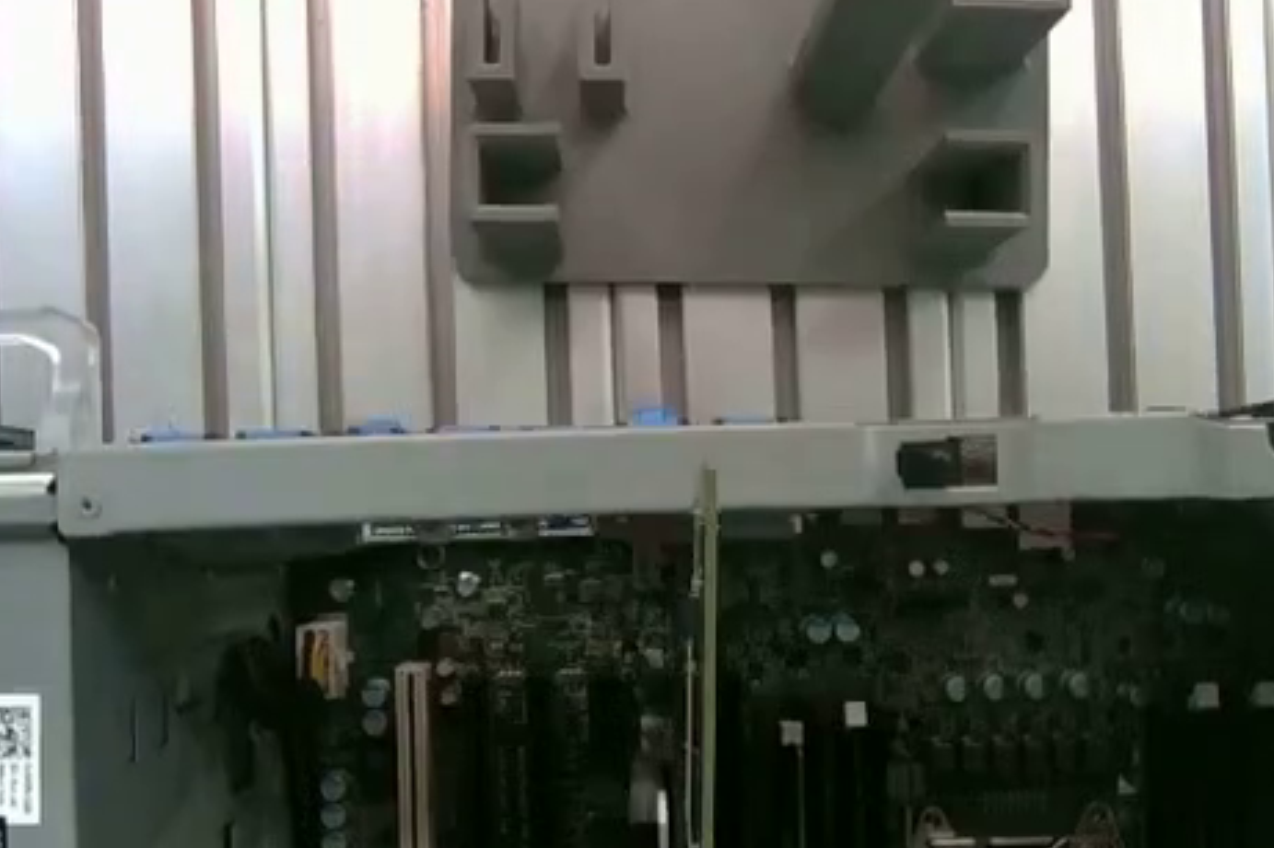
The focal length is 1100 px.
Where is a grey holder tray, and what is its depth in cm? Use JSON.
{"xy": [747, 64], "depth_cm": 37.6}
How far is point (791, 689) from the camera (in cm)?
36.1
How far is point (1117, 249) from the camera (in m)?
0.385
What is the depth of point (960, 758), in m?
0.361
